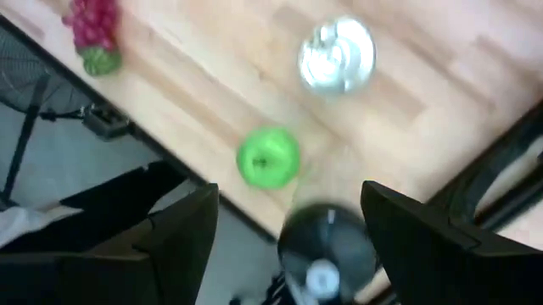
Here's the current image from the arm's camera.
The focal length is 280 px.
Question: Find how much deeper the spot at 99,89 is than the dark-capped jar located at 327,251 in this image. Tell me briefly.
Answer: Roughly 26.5 centimetres.

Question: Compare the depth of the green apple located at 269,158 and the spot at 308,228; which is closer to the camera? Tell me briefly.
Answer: The spot at 308,228 is closest.

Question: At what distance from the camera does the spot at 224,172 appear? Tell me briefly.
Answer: Roughly 42.1 centimetres.

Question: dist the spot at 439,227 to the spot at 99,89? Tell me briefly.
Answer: Looks like 50.3 centimetres.

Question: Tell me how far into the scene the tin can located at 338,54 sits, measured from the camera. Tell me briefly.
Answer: The camera is 29.7 centimetres from the tin can located at 338,54.

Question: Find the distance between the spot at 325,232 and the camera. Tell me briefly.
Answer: It's 17.8 centimetres away.

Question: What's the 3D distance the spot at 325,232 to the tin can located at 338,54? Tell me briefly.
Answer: It comes to 20.0 centimetres.

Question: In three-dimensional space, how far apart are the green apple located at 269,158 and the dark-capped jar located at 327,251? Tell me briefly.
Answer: ~15.9 centimetres

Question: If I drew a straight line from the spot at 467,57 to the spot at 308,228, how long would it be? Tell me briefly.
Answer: Straight line: 27.4 centimetres.

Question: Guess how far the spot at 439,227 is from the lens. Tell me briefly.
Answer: Estimated at 7.0 centimetres.

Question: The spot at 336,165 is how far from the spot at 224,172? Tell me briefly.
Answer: It's about 16.7 centimetres.

